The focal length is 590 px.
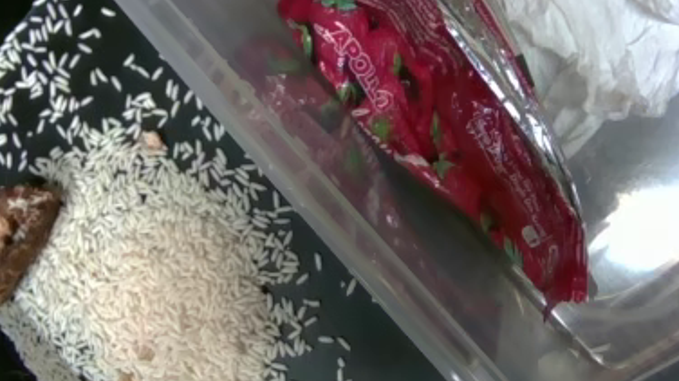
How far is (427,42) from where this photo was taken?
16.8 cm

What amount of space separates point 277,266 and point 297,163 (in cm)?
11.4

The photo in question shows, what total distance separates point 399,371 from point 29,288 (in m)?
0.168

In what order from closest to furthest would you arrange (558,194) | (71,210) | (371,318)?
(558,194)
(371,318)
(71,210)

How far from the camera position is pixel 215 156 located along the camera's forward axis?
0.764 feet

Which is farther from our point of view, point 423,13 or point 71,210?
point 71,210

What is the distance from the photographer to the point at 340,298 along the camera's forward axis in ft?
0.742

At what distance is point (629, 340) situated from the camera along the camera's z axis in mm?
199

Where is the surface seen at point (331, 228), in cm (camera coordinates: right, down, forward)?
(-0.2, 0.8, 12.1)

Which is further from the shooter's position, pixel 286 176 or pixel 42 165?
pixel 42 165

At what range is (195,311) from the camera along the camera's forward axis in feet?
0.769

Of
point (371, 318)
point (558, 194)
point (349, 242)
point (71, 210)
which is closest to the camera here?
point (349, 242)

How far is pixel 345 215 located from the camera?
122 millimetres

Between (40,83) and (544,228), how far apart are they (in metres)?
0.212

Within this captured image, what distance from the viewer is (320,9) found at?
18.7 cm

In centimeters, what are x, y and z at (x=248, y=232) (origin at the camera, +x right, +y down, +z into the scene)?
(-3.6, 1.6, 23.2)

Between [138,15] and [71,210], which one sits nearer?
[138,15]

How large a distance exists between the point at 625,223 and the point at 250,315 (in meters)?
0.141

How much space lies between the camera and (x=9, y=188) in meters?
0.238

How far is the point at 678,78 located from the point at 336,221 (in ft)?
0.410

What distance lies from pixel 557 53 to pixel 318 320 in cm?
12.8

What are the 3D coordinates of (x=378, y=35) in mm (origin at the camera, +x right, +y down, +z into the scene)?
(12, -48, 182)

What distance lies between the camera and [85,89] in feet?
0.799
